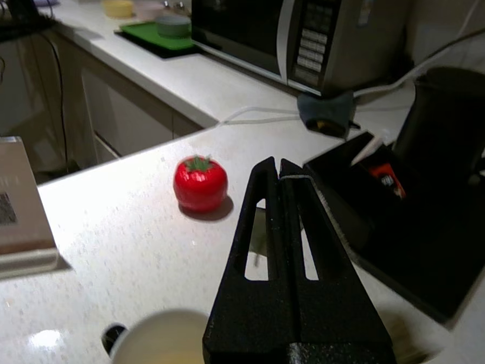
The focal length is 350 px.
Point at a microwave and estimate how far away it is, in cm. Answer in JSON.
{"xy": [315, 37], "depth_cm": 75.5}
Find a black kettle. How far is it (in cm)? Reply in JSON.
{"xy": [462, 101], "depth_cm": 48.7}
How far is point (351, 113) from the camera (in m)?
0.819
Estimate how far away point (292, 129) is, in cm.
73.4
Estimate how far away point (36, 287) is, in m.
0.390
